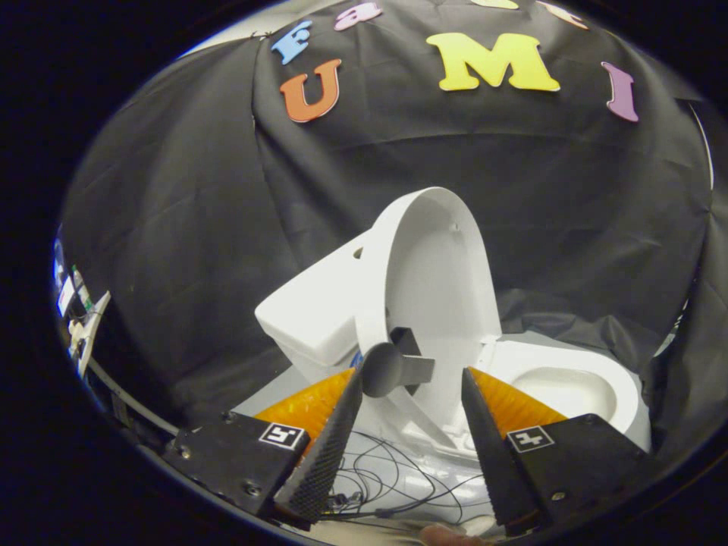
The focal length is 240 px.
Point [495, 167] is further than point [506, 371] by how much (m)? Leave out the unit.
0.219
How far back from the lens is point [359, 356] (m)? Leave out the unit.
0.231
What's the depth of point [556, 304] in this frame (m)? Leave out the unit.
0.837
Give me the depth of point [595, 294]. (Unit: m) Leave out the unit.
0.676
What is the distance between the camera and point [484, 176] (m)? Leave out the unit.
0.687
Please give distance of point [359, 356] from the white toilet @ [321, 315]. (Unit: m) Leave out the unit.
0.060
